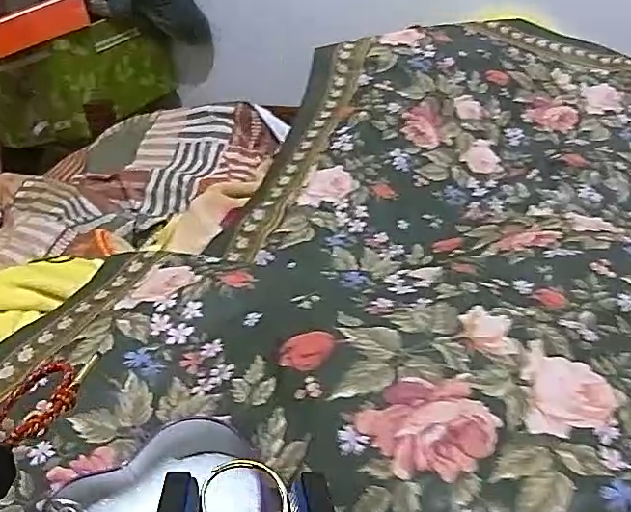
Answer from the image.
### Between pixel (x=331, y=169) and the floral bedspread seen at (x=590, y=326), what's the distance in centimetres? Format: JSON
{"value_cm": 31.5}

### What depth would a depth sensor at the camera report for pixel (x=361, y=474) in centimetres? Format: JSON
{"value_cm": 23.6}

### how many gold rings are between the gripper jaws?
one

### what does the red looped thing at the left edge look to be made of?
braided cord

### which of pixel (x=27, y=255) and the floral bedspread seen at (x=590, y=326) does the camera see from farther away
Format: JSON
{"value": "pixel (x=27, y=255)"}

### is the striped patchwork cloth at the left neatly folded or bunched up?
bunched up

